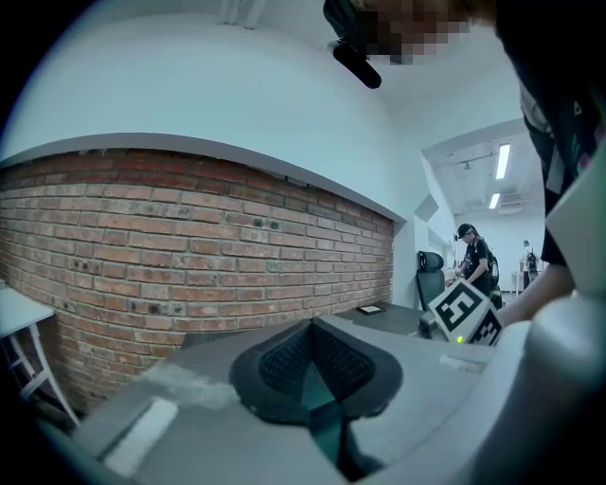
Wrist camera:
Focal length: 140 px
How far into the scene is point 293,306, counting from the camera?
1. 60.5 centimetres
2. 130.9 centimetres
1
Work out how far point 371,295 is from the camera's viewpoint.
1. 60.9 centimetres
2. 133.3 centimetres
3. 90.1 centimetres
3
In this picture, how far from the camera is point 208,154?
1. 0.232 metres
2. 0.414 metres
2
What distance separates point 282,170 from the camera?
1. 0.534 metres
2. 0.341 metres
1
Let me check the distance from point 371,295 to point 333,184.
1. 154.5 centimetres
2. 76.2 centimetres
2
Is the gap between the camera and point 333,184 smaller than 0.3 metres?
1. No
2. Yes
1
